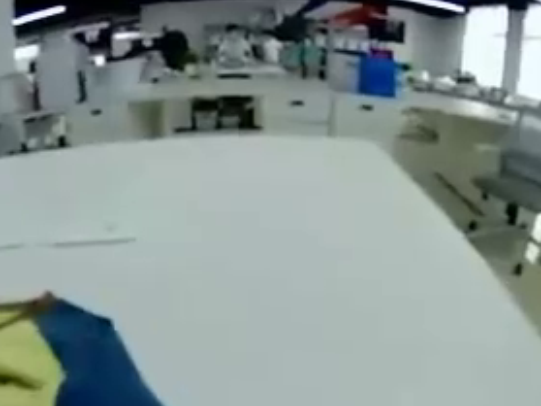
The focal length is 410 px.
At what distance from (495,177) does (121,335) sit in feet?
7.83

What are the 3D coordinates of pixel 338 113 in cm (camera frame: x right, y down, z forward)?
(39.0, -53.1, 232.8)

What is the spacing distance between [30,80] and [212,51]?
3.47 metres

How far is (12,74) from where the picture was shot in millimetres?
2199

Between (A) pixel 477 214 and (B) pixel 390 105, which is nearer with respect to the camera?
(B) pixel 390 105

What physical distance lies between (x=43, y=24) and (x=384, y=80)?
5210mm

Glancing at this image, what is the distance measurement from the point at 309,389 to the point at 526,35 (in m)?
5.84

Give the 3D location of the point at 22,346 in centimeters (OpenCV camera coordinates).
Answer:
(-21.6, 11.3, 29.0)

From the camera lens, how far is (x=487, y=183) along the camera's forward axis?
209.5 centimetres

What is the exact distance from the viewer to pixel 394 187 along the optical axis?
2.249 feet

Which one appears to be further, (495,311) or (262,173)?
(262,173)

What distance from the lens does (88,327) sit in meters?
0.32

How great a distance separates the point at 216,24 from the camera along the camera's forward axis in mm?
5889

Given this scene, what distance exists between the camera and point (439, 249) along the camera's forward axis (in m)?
0.47

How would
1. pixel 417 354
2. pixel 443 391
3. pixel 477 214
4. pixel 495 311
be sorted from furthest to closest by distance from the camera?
pixel 477 214, pixel 495 311, pixel 417 354, pixel 443 391

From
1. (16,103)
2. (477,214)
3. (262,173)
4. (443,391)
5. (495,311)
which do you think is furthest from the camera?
(477,214)

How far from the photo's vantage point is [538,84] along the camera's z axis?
4.16 metres

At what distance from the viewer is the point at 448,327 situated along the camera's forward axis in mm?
332

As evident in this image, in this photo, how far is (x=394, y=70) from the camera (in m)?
2.35

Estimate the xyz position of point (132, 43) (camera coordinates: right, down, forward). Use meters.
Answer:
(-1.837, -2.306, 5.179)

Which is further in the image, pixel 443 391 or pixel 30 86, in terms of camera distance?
pixel 30 86

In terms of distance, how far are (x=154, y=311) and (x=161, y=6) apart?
20.946 feet

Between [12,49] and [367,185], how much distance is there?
3.41 meters
